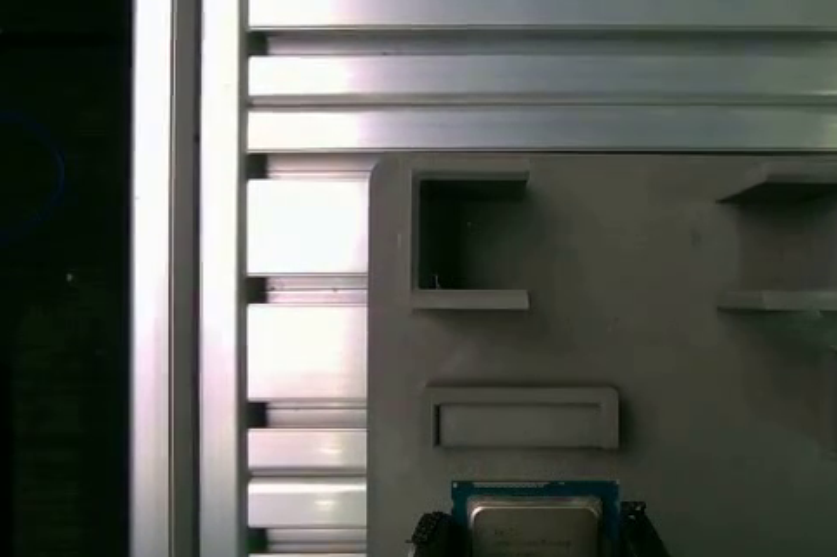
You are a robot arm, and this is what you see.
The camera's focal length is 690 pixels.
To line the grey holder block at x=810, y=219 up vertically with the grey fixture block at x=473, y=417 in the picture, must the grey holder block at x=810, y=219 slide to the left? Yes
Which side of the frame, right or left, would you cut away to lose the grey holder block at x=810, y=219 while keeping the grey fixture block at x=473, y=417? Right
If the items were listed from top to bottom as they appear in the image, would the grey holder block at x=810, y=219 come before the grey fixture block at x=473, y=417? Yes
